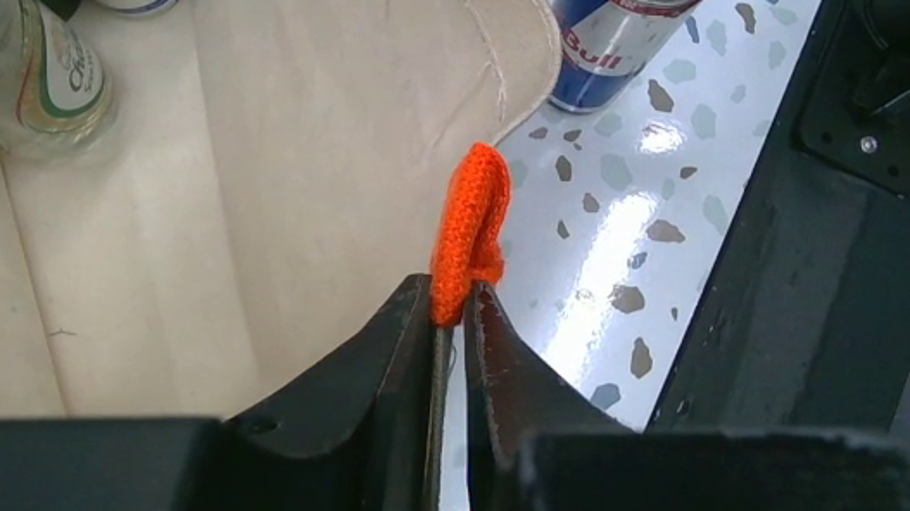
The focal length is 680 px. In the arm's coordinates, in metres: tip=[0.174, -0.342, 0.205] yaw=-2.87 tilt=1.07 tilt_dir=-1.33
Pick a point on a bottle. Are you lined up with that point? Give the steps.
Bottle: at (12, 80)
Going straight down, the gripper lands at: (442, 316)
Error right in the image ≈ -0.169 m
Error up in the image ≈ 0.087 m
Image right, in the arm's axes = (cos(yaw), sin(yaw)) = (cos(-2.87), sin(-2.87)) = (-0.963, -0.268)
Image up, in the arm's axes = (-sin(yaw), cos(yaw)) = (0.268, -0.963)
Move = error right × image right + error up × image up = -0.169 × (-0.963, -0.268) + 0.087 × (0.268, -0.963) = (0.186, -0.038) m
Goal = tip + move = (0.174, -0.342) + (0.186, -0.038) = (0.360, -0.380) m
Length of the move = √(0.186² + (-0.038)²) = 0.190 m
Lined up (within 0.02 m)? 0.190 ≥ 0.02, so no
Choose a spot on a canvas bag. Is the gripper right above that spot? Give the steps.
Canvas bag: at (358, 35)
Going straight down, the gripper lands at: (442, 316)
Error right in the image ≈ -0.032 m
Error up in the image ≈ 0.091 m
Image right, in the arm's axes = (cos(yaw), sin(yaw)) = (cos(-2.87), sin(-2.87)) = (-0.963, -0.268)
Image up, in the arm's axes = (-sin(yaw), cos(yaw)) = (0.268, -0.963)
Move = error right × image right + error up × image up = -0.032 × (-0.963, -0.268) + 0.091 × (0.268, -0.963) = (0.055, -0.079) m
Goal = tip + move = (0.174, -0.342) + (0.055, -0.079) = (0.229, -0.421) m
Length of the move = √(0.055² + (-0.079)²) = 0.096 m
Lined up (within 0.02 m)? 0.096 ≥ 0.02, so no
